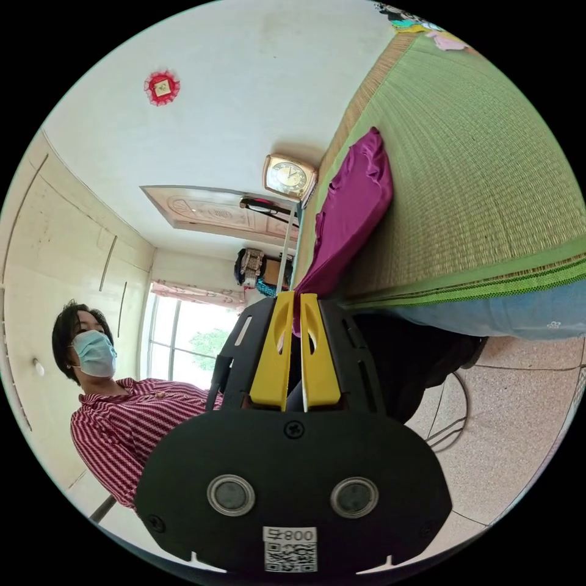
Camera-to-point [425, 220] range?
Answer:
Seen from the camera, point [425, 220] lies at a depth of 19.9cm.
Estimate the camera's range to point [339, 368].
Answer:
The depth of point [339, 368] is 6.9cm.
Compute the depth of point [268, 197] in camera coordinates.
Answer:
The z-distance from the camera to point [268, 197] is 140.4cm.
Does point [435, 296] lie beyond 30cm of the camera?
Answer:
no
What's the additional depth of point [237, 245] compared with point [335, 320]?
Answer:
Point [237, 245] is farther from the camera than point [335, 320] by 243.6cm.
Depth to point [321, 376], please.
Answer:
Point [321, 376] has a depth from the camera of 6.7cm.
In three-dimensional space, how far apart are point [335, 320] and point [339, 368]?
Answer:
A straight line from point [335, 320] to point [339, 368] would be 3.0cm long.
